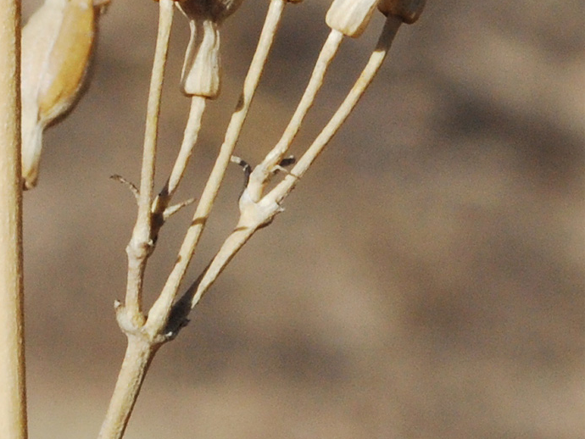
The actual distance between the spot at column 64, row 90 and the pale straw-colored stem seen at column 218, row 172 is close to 1.1 cm.
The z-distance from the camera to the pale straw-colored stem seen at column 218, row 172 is 7.1 cm.
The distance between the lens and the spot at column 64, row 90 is 7.8 cm.
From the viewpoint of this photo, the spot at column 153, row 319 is 7.1 cm away.
